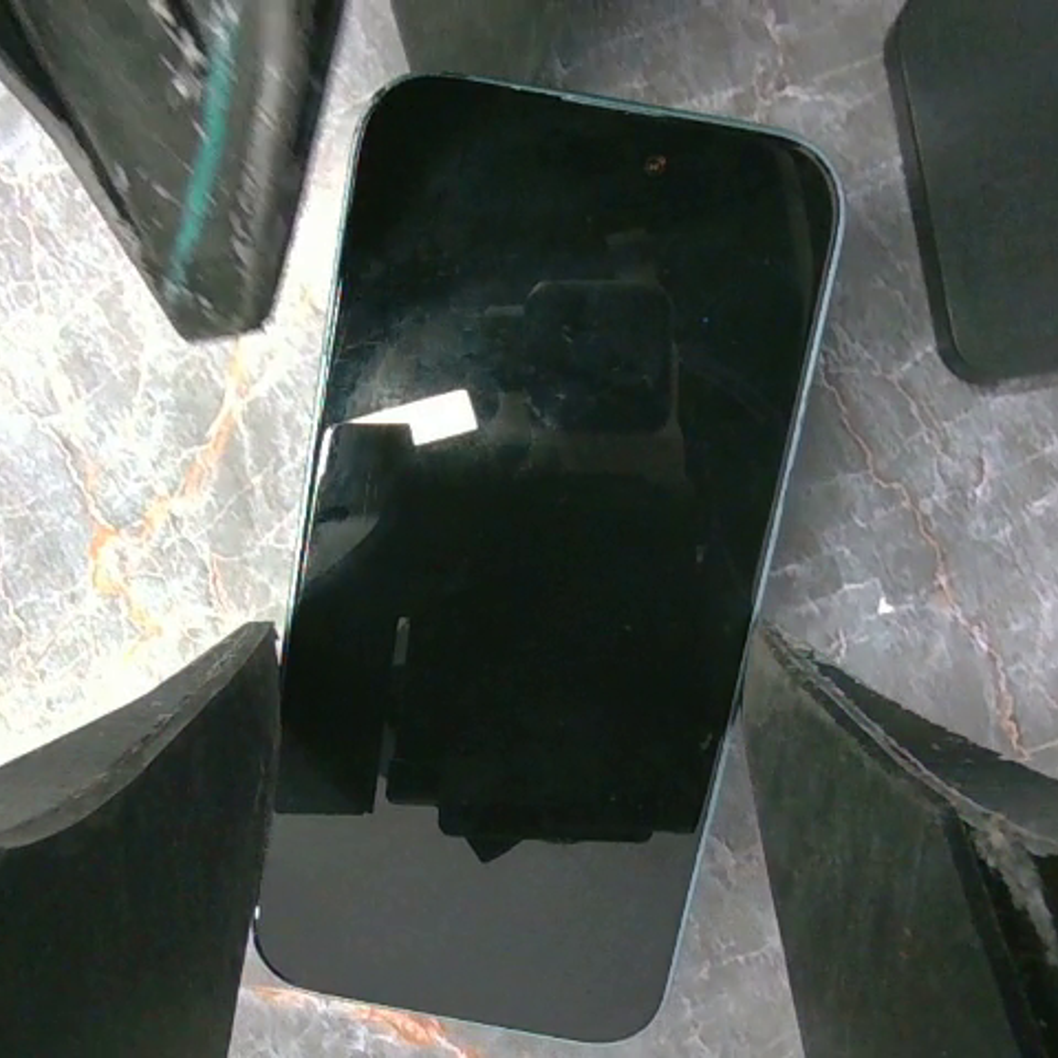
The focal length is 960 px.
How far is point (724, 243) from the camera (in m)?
0.134
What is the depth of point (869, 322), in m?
0.176
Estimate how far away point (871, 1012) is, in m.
0.093
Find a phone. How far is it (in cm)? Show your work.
Pixel: (589, 241)
Edges: (308, 519), (757, 600)
Apparent span = √((757 - 308)² + (600 - 519)²) = 456 px
Real span ≈ 6.9 cm
Depth = focal length · real span / apparent span = 960 · 6.9 / 456 = 14.5 cm
